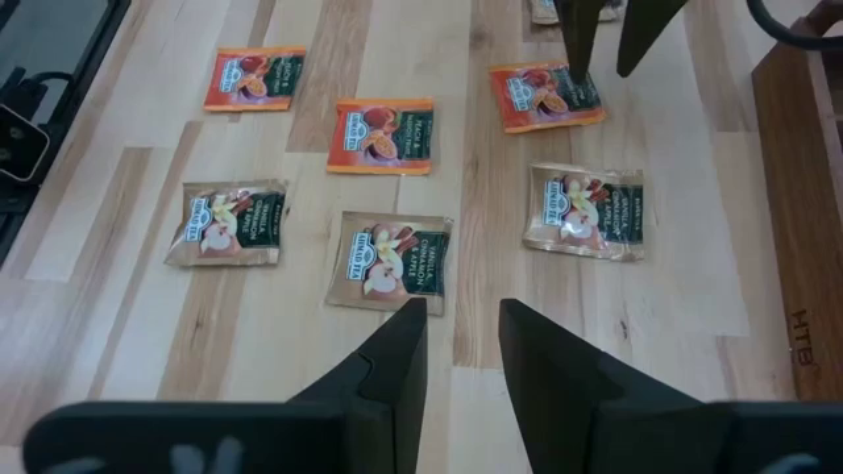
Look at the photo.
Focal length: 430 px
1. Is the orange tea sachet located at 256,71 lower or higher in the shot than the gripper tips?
Higher.
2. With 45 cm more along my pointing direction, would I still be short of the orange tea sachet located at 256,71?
No.
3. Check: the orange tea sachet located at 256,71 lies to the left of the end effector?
Yes.
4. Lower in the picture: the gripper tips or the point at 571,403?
The point at 571,403.
